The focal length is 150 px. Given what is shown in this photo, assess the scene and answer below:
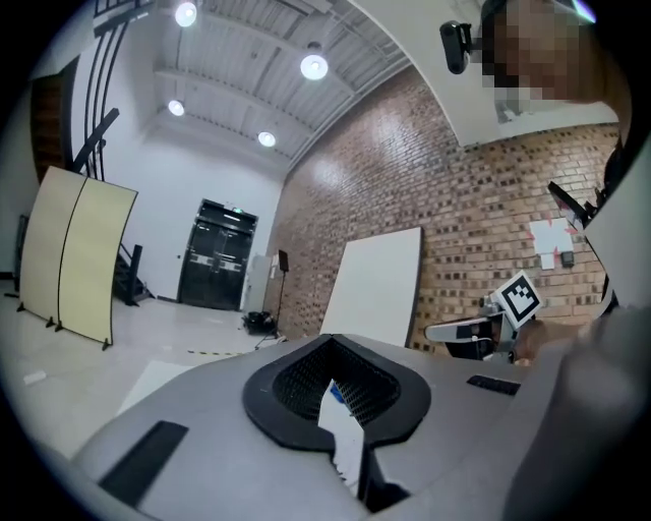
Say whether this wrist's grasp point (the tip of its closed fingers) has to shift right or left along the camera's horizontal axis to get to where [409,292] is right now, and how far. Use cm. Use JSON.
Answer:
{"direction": "right", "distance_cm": 57.2}

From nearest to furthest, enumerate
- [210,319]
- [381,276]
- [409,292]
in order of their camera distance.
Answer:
1. [409,292]
2. [381,276]
3. [210,319]

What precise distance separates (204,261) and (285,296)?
3148mm

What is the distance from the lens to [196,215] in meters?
3.83

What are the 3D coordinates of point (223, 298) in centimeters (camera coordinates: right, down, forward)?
(-329.9, 123.4, 423.1)

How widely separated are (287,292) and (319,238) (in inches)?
52.47

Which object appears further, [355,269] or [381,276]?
[355,269]

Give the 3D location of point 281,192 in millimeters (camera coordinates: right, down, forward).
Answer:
(-1837, -2629, 5633)

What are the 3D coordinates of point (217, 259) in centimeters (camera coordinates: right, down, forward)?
(-348.9, 1.2, 424.0)

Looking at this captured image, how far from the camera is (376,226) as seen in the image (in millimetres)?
1618

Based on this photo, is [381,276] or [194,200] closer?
[381,276]

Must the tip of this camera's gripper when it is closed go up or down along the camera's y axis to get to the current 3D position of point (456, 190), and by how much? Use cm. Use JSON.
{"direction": "up", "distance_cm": 62.6}

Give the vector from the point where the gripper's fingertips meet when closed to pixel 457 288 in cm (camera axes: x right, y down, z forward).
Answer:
(90.6, 15.2, 78.3)

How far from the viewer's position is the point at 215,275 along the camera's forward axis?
13.668 feet

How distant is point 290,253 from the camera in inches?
131.09

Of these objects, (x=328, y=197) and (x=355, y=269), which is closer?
(x=355, y=269)

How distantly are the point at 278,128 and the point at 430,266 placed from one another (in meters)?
6.02

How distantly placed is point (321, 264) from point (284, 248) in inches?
70.06

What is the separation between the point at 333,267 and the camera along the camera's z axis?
6.758 feet

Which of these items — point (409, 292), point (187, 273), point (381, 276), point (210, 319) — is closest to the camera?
point (409, 292)

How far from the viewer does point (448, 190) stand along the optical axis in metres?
1.05

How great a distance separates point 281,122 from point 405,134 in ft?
14.88

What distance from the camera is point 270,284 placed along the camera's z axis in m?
4.01

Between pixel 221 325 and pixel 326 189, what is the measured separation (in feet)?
11.96

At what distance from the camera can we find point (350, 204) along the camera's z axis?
6.805 feet

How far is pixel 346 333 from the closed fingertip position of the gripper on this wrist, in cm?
131.0

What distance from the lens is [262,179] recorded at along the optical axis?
520.8cm
